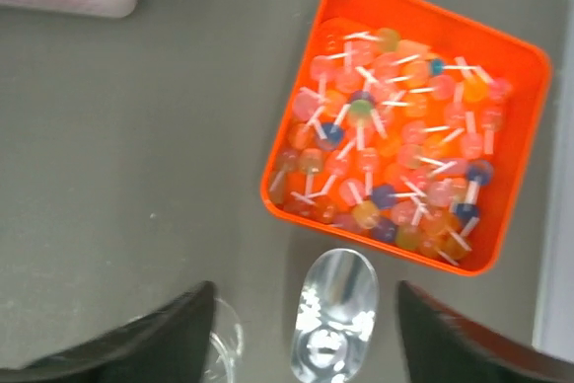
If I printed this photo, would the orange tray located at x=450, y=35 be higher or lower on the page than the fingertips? higher
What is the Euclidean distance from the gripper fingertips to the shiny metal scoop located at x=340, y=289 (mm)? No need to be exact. 130
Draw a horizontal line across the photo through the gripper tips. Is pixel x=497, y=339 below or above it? below
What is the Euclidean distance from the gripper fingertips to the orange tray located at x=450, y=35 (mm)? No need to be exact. 271
